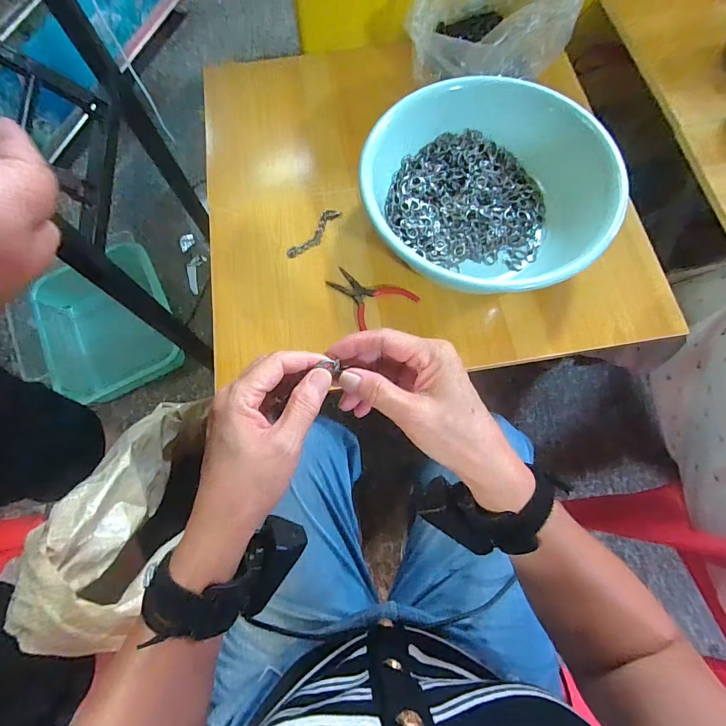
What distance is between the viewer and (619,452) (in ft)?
3.05

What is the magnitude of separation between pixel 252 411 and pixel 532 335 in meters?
0.39

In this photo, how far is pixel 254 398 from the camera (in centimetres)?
24.9

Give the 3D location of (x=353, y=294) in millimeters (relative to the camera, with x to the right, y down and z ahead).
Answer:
(-12, -89, 515)

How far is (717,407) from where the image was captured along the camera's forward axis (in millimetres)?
532

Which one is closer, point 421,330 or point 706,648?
point 421,330

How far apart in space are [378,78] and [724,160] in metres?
0.51

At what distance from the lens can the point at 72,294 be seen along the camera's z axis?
3.369 feet

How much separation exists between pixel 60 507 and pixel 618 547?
1.04 m

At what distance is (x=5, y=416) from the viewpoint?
0.47m

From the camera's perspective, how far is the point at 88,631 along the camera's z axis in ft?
1.25

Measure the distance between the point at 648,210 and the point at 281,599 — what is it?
1000 millimetres

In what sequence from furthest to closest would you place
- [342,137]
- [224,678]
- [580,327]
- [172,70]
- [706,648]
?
1. [172,70]
2. [706,648]
3. [342,137]
4. [580,327]
5. [224,678]

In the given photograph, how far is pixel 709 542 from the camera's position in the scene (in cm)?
53.5

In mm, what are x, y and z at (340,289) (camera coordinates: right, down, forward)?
(-30, -97, 519)

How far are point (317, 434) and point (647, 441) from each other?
0.83 metres

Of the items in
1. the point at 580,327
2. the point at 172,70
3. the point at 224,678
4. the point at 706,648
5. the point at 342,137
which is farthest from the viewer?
the point at 172,70

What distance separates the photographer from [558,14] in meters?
0.54

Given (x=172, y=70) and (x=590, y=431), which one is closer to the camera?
(x=590, y=431)

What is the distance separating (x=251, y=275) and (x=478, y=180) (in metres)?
0.34

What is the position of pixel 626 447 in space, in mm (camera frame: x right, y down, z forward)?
(621, 199, 927)

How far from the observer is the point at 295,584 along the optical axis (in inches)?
16.98
